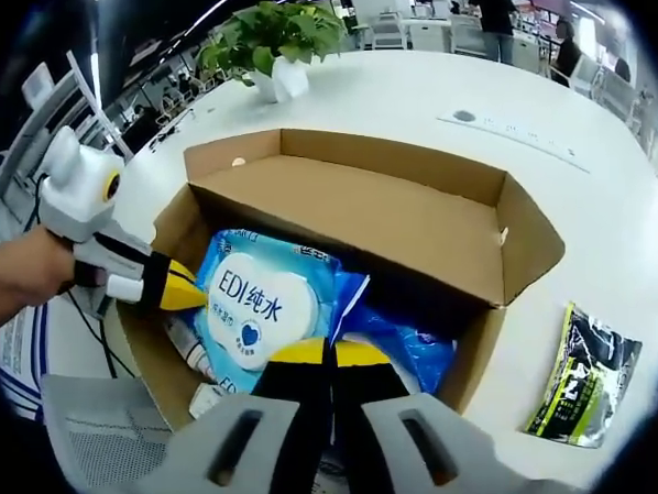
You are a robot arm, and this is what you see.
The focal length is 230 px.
Let me know the depth of the wipes pack near (258,307). Answer: Maybe 0.140m.
Estimate depth: the small tube near (186,346). Answer: The small tube near (186,346) sits about 0.176m away.
Range to the spot at pixel (308,340)? Answer: Its depth is about 0.107m.
From where the camera is, is the spot at pixel (478,198) the more distant one compared to the spot at pixel (447,265)? Answer: Yes.
